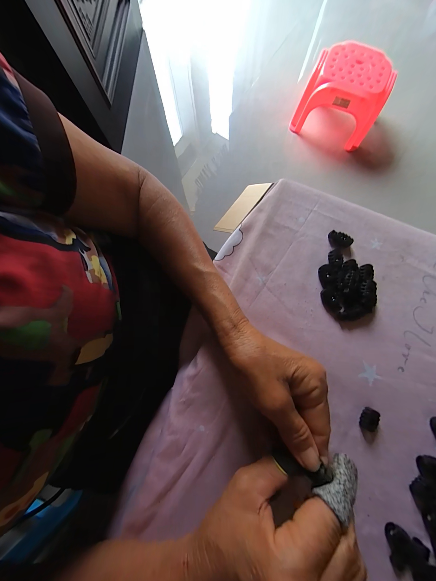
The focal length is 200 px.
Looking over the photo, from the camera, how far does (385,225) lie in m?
0.260

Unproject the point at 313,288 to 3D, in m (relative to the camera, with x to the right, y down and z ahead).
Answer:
(0.116, -0.003, 0.246)

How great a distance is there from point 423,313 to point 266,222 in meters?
0.215

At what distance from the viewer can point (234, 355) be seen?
172mm

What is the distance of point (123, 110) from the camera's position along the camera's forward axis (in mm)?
1280

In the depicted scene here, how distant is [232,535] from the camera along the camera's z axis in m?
0.141

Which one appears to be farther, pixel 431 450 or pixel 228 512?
pixel 431 450

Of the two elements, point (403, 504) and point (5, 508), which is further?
point (403, 504)

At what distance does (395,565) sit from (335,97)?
113.9 centimetres

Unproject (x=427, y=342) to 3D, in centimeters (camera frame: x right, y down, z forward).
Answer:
(23.9, 6.0, 23.1)

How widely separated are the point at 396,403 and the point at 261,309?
17.4 cm

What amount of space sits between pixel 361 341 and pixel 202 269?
0.199 meters

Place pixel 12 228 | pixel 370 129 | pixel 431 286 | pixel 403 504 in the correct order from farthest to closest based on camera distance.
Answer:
pixel 370 129 > pixel 431 286 > pixel 403 504 > pixel 12 228

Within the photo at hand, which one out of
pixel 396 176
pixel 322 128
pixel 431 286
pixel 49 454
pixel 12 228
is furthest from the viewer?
pixel 322 128

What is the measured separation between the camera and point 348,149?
0.876 m

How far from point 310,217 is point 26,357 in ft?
1.008

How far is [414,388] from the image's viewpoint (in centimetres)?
22.1

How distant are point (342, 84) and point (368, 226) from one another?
0.843 m

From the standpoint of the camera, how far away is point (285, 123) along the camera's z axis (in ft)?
2.927

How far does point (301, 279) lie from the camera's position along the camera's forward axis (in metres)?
0.248

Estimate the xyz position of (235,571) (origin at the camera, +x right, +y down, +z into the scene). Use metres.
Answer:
(0.011, 0.181, 0.130)

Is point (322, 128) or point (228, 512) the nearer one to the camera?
point (228, 512)

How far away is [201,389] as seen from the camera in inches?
8.75
